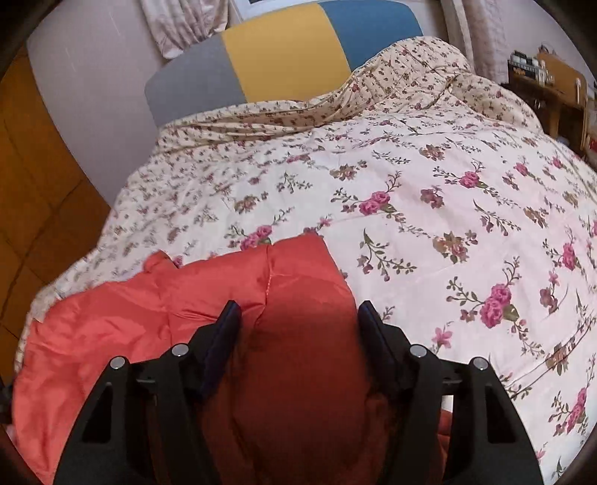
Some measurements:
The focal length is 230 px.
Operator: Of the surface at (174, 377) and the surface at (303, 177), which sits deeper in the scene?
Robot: The surface at (303, 177)
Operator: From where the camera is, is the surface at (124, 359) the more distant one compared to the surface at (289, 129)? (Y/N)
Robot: N
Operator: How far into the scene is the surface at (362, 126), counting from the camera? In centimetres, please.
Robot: 42.2 cm
